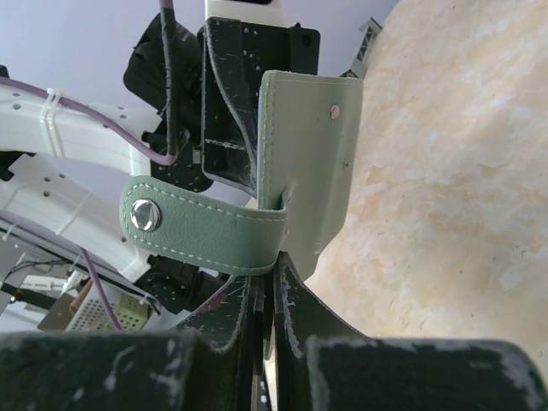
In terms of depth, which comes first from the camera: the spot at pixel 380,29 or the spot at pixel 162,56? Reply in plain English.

Should be the spot at pixel 162,56.

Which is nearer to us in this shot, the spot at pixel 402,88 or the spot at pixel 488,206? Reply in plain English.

It looks like the spot at pixel 488,206 is nearer.

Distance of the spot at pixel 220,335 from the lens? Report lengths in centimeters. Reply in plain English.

It's roughly 7.0 cm from the lens.

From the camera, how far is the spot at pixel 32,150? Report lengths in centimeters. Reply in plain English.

The camera is 38.0 cm from the spot at pixel 32,150.

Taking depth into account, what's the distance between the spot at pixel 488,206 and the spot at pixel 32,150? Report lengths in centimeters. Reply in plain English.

43.0 cm

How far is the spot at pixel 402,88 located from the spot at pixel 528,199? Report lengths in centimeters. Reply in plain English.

Roughly 27.9 cm in a straight line.

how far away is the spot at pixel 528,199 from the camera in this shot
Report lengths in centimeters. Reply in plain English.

About 26.0 cm.

